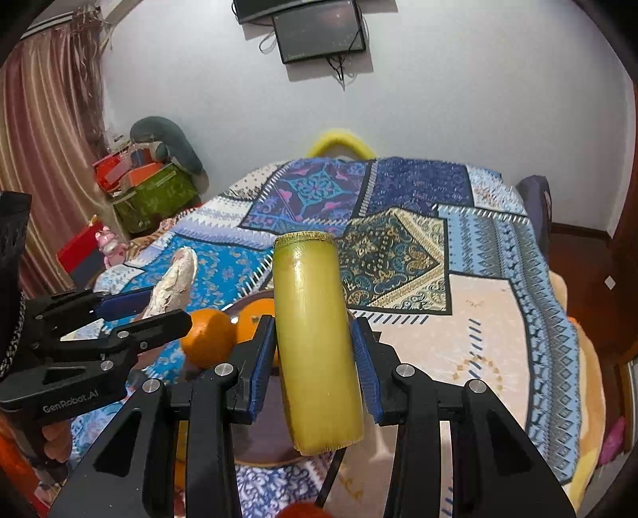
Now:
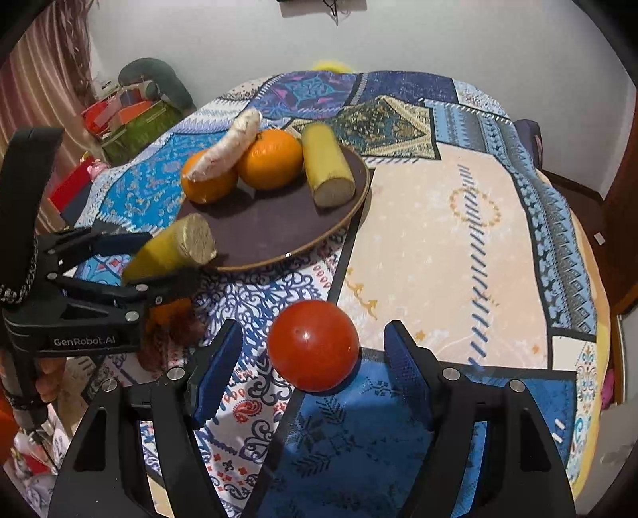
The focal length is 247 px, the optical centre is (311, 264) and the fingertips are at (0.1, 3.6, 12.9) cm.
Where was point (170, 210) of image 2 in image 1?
[173, 362]
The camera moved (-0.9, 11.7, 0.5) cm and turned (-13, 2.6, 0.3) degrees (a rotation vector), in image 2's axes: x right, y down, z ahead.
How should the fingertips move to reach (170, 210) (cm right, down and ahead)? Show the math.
Same point in image 1: (173, 362)
Lens distortion: too large to triangulate
Estimated depth ≈ 24.1 cm
Right of the camera ≈ -15.9 cm
Down from the camera ≈ -6.0 cm
Offset = (right, down, depth) − fingertips = (-15.9, -6.0, 24.1) − (0.1, 3.6, 12.9) = (-16.0, -9.6, 11.2) cm
Between the fingers? no
